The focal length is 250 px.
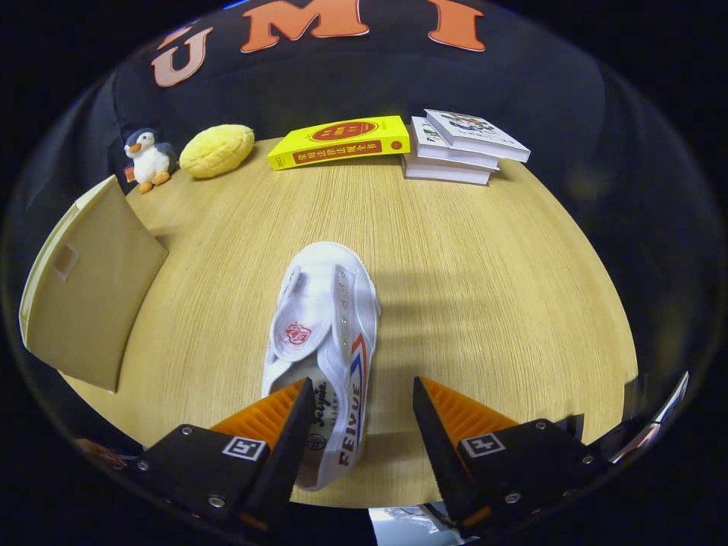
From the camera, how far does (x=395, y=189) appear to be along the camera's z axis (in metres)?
0.345

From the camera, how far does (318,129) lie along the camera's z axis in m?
0.439

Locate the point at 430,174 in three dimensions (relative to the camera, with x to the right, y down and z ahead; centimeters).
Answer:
(10.5, -18.0, 35.9)

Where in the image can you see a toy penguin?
(147, 159)

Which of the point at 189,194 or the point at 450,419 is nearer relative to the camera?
the point at 450,419

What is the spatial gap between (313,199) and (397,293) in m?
0.199

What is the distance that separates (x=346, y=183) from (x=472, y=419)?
14.25 inches

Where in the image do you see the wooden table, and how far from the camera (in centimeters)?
(490, 288), 24.3 centimeters

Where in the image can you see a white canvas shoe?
(323, 334)

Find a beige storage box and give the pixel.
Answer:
(83, 291)

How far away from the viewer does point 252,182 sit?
14.84 inches

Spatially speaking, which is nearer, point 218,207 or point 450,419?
point 450,419

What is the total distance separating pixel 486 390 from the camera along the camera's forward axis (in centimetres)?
18.0

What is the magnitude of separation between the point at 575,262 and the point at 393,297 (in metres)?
0.280

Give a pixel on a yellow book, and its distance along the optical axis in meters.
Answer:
(340,142), 0.353 meters

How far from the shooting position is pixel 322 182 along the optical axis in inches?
14.18

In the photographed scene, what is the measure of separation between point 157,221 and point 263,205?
24.6cm

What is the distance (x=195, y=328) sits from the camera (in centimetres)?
22.5

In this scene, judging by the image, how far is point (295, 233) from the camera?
0.296 metres

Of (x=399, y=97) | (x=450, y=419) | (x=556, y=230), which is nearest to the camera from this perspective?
(x=450, y=419)

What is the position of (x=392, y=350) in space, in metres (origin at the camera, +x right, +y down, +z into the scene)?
(0.025, 0.078, 0.209)

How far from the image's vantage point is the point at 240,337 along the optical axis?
0.220 m
